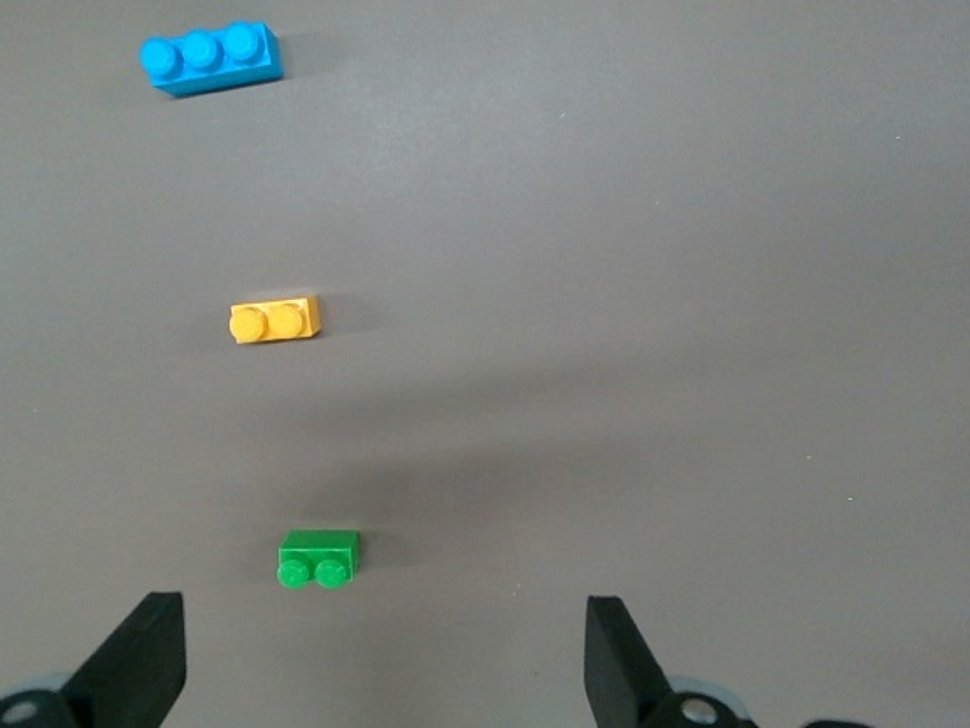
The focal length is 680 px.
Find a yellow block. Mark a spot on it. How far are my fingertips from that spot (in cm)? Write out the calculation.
Where the fingertips would meet: at (388, 610), depth: about 16.4 cm
Yellow block: at (283, 318), depth: about 53.7 cm
Ahead = object depth - fingertip depth = 53.7 - 16.4 = 37.3 cm
Right of the fingertips: about -10.7 cm
Down from the fingertips: about -9.0 cm
Distance = sqrt(ahead^2 + right^2 + down^2) = sqrt(37.3^2 + (-10.7)^2 + (-9.0)^2) = 39.8 cm
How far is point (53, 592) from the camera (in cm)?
63.3
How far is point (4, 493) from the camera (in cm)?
61.6
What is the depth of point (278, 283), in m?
0.576
